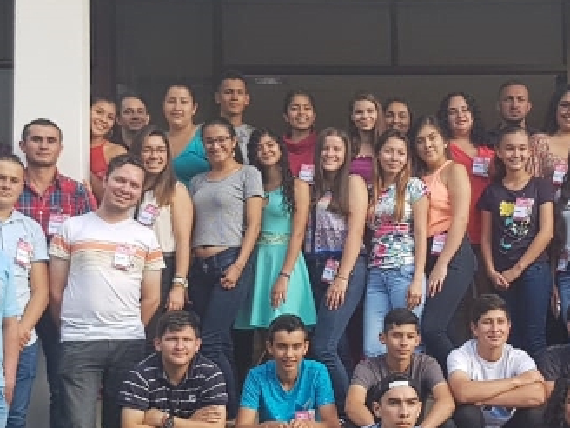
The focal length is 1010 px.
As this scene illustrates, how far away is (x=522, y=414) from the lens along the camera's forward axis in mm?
4731

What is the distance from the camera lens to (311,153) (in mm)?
5674

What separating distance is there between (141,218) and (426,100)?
18.5 ft

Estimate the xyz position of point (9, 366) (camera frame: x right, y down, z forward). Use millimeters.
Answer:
(-1175, 661, 4507)

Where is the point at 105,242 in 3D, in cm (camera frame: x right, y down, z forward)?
(-83, 14, 489)

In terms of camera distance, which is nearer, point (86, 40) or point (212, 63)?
point (86, 40)

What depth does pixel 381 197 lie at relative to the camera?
17.4 feet

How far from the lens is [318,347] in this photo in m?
5.21

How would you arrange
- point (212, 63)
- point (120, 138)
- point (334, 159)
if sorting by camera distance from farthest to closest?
point (212, 63) > point (120, 138) > point (334, 159)

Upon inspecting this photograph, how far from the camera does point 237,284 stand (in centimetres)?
530

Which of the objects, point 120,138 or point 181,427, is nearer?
point 181,427

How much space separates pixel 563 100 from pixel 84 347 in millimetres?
3041

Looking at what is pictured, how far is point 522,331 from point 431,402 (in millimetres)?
896

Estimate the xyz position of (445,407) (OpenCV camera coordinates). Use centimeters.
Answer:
(74, 90, 459)

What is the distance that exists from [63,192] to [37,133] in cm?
31

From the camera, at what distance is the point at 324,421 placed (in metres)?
4.71

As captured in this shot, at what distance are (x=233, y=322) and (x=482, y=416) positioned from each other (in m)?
1.45

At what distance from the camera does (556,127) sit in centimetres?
586

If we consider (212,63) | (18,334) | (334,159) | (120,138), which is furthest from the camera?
(212,63)

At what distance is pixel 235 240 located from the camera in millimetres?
5338

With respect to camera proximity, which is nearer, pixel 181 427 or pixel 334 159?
pixel 181 427

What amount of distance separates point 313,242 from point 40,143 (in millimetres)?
1462

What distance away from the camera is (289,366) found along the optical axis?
472 centimetres
